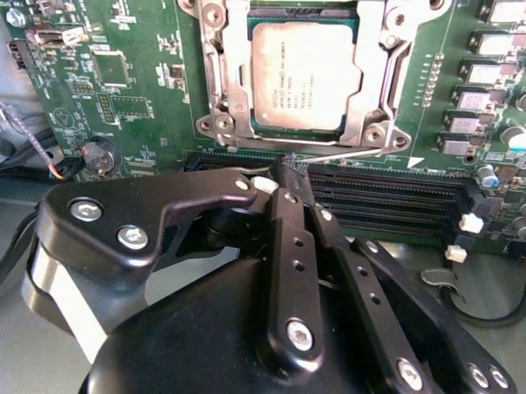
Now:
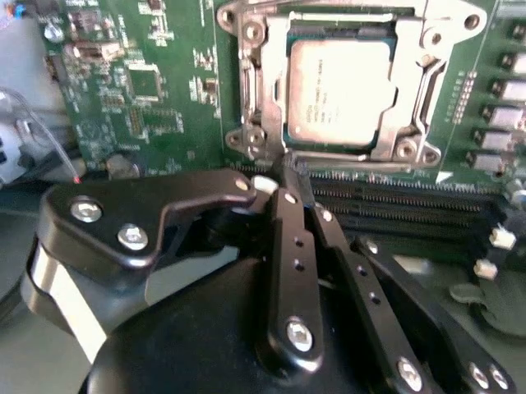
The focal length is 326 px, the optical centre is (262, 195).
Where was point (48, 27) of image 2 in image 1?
[9, 11]
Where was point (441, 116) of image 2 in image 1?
[410, 99]
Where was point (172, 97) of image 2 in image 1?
[140, 82]
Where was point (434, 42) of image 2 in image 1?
[398, 22]
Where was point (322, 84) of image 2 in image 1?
[286, 69]
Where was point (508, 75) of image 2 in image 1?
[475, 57]
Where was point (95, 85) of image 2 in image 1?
[63, 71]
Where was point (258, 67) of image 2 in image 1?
[221, 51]
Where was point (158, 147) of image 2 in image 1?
[131, 134]
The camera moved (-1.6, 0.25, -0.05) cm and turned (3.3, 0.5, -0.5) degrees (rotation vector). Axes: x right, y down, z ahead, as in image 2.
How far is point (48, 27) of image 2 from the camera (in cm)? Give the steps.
Match in image 1: (9, 11)
Lens distortion: small
Without the rotation = (9, 11) rotated by (-3.3, -0.5, 0.5) degrees = (14, 32)
Shift in x = 14 - 48 = -34 px
Pixels from centre = 14 - 262 = -248 px
Depth = (focal length * move right - pixels from centre * move ahead) / shift = (326 * (-1.6) - (-248) * (-0.05)) / (-34) = (-521.6 - 12.4) / (-34) = -534 / (-34) = 15.7 cm
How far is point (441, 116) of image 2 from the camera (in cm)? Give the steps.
Match in image 1: (410, 99)
Lens distortion: small
Without the rotation = (410, 99) rotated by (-3.3, -0.5, 0.5) degrees = (405, 121)
Shift in x = 405 - 441 = -36 px
Pixels from centre = 405 - 262 = 143 px
Depth = (focal length * move right - pixels from centre * move ahead) / shift = (326 * (-1.6) - 143 * (-0.05)) / (-36) = (-521.6 - (-7.15)) / (-36) = -514.45 / (-36) = 14.3 cm
